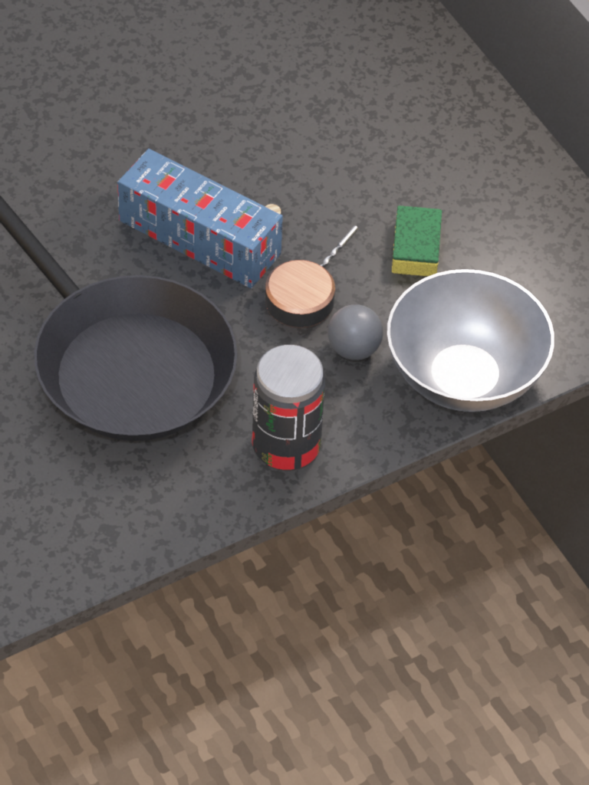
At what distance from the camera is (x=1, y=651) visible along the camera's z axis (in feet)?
8.520

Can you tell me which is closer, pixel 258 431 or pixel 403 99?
pixel 258 431

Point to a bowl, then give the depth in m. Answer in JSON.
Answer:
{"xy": [469, 339], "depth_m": 2.861}

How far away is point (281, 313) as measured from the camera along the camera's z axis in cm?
285.5

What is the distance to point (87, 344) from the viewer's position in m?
2.841

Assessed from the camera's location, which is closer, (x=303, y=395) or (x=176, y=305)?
(x=303, y=395)

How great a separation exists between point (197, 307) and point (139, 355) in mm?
91

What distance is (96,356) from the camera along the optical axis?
283.1 cm

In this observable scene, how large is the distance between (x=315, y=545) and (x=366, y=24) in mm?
827

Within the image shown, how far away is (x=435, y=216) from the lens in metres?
2.945

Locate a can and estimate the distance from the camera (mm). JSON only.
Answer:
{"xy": [300, 293], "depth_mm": 2859}

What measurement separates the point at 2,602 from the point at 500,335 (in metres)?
0.690

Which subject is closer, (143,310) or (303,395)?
(303,395)

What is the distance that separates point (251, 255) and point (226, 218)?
0.198ft

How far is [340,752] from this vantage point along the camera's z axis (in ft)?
11.030

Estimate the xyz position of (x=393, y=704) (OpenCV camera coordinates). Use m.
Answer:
(0.143, 0.453, 3.411)

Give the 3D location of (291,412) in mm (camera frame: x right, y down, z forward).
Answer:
(-3, 22, 2647)

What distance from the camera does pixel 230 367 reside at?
2783 millimetres

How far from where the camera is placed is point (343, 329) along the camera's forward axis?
9.181 ft
